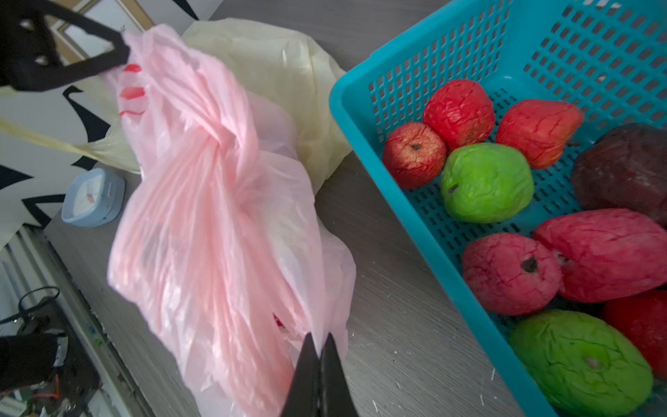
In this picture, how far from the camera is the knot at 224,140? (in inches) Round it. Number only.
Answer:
4
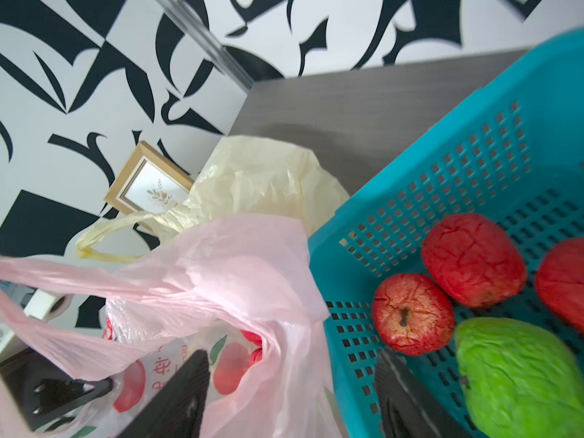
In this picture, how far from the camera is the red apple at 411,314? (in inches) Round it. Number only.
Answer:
8
